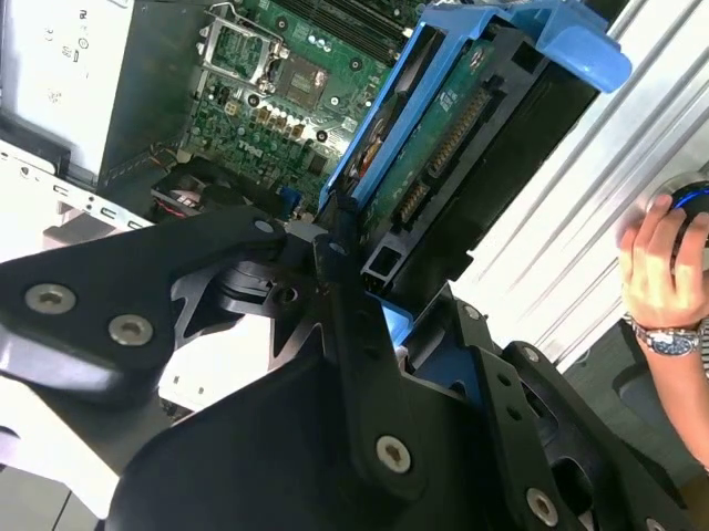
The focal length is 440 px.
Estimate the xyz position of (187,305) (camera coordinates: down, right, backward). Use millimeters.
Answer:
(9, -36, -97)

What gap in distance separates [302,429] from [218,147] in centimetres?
43.5

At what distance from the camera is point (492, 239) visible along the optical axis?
49.8cm

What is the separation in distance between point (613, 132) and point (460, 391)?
0.433 m

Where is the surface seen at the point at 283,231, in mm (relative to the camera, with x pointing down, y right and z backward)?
(-8, -18, -116)

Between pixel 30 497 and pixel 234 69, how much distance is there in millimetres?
1303

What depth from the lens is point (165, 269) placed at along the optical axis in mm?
81

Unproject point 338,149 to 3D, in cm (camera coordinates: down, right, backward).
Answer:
(-11.6, -1.4, -44.8)

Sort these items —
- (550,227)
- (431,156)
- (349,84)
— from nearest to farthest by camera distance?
(431,156)
(349,84)
(550,227)

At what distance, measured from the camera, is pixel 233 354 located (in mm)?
622

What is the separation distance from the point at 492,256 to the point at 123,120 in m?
0.392

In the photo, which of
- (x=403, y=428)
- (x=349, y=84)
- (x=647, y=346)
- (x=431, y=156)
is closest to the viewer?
(x=403, y=428)

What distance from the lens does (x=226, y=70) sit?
410 mm

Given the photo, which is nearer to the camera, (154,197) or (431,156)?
(431,156)

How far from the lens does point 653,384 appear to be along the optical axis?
62.6 cm

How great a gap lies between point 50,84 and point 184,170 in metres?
0.112

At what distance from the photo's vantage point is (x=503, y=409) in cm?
8.3

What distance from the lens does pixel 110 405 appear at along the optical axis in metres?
0.064

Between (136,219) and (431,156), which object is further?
(136,219)

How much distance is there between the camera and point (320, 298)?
100 millimetres

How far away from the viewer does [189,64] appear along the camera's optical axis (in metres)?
0.393

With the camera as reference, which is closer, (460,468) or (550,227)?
(460,468)

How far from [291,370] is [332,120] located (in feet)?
1.274
